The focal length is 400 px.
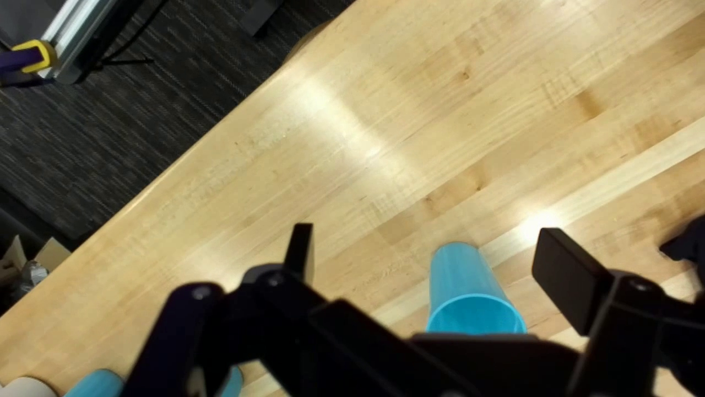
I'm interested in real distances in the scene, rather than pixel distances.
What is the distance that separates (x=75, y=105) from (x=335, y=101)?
4.557ft

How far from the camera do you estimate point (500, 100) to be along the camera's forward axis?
1.194 ft

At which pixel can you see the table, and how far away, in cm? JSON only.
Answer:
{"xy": [418, 99], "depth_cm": 37.2}

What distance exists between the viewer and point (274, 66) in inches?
49.76

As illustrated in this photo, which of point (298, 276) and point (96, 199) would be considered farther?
point (96, 199)

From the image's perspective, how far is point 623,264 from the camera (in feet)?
1.319

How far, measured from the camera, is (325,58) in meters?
0.369

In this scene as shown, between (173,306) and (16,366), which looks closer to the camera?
(173,306)

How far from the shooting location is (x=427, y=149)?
0.387m

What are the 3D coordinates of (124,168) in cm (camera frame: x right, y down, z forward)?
(-82.0, -10.9, 145.2)

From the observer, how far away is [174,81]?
1.312 metres

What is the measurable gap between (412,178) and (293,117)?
0.429 ft

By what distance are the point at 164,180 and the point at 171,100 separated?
40.65 inches

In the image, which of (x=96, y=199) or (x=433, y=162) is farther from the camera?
(x=96, y=199)

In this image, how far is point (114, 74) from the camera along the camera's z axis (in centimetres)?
132.8

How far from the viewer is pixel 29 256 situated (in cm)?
154.9

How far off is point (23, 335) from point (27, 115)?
1.233 m

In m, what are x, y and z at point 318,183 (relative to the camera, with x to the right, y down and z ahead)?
(-0.035, -0.016, 0.412)
